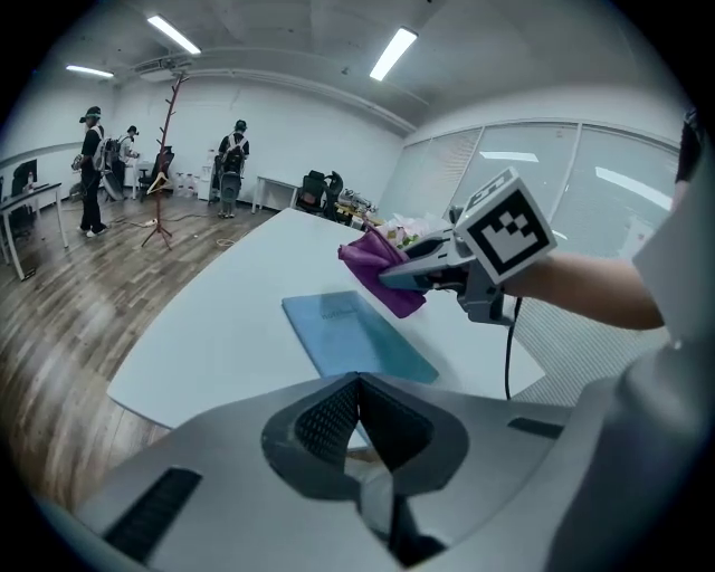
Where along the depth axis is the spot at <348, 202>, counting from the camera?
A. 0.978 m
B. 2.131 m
B
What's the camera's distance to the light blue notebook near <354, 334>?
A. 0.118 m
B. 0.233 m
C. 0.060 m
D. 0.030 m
B
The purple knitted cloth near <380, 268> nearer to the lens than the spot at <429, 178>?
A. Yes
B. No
A
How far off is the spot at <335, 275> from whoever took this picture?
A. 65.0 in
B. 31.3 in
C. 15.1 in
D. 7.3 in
C
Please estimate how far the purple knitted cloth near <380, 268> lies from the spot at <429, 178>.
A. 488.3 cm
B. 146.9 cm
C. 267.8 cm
C
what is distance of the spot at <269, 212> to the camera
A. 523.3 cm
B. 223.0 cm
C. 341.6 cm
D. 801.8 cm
C
